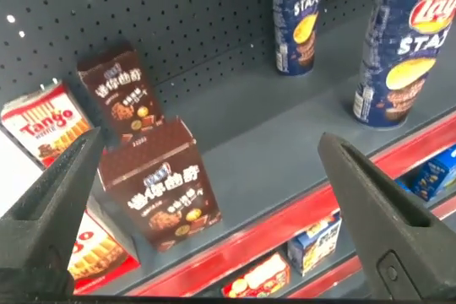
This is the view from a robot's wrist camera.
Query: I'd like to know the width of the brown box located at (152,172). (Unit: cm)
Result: approximately 8.5 cm
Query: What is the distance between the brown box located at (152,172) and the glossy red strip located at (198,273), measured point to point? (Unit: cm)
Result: approximately 15.8 cm
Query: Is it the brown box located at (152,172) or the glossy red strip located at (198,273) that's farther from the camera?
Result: the glossy red strip
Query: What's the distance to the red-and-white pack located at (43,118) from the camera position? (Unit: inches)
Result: approximately 16.0 in
